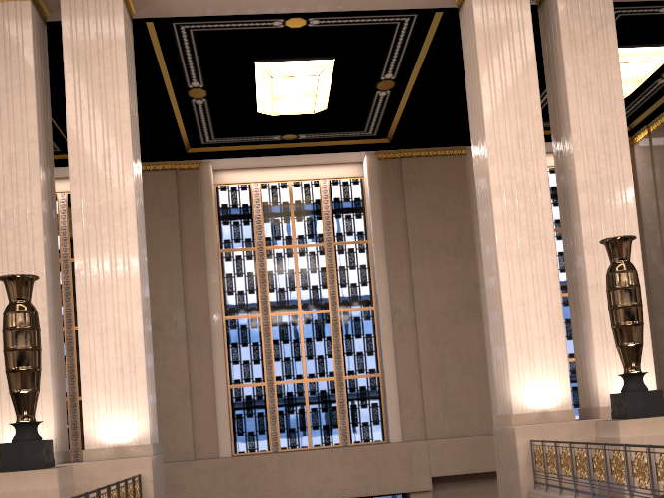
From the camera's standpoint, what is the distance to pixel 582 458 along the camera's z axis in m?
7.85

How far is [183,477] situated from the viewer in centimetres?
1549

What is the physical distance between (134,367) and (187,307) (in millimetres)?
6930

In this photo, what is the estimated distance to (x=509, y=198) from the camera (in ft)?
33.7

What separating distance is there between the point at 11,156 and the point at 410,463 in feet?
30.0

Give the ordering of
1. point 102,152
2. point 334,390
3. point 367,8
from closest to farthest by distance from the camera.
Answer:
point 102,152 < point 367,8 < point 334,390

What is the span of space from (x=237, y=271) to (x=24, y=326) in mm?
9161

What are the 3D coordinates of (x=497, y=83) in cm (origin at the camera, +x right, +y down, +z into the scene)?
(196, -193, 1054)

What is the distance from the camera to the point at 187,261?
1667 centimetres

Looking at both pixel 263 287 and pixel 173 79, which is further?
pixel 263 287

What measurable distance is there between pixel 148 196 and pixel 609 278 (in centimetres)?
1026

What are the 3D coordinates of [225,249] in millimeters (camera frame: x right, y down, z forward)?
(-2086, 26, 17391)

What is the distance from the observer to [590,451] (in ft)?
25.1

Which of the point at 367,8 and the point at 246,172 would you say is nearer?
the point at 367,8

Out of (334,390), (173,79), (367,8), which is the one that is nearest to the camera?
(367,8)

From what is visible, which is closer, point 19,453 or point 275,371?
point 19,453

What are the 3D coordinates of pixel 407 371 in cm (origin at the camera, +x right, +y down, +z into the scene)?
(144, 234, 1652)

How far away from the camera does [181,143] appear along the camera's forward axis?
1612 cm

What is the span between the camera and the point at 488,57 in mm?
10605

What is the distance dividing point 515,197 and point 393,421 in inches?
285

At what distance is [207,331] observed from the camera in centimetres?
1642

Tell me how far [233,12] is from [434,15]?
274 centimetres

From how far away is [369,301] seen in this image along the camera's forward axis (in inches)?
684
